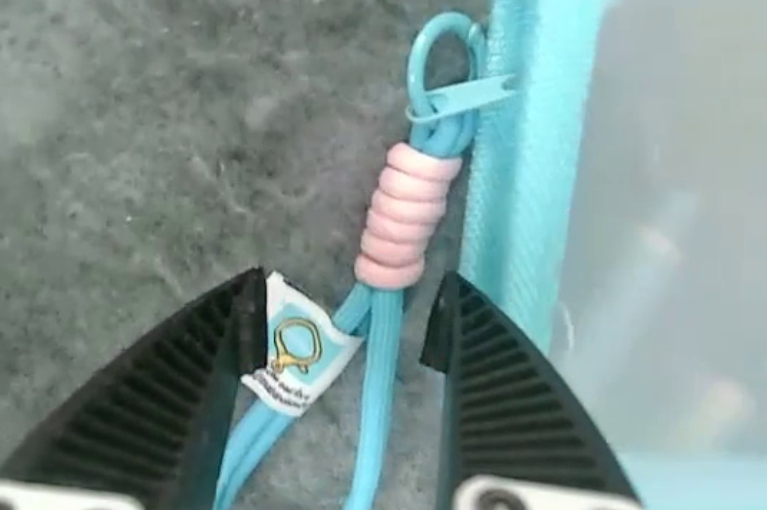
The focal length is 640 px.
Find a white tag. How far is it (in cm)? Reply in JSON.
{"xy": [310, 351], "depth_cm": 15.3}
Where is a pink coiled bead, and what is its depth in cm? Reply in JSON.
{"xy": [415, 182], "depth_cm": 13.5}
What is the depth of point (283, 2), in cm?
13.0
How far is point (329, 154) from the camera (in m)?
0.14
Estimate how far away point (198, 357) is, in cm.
10.5
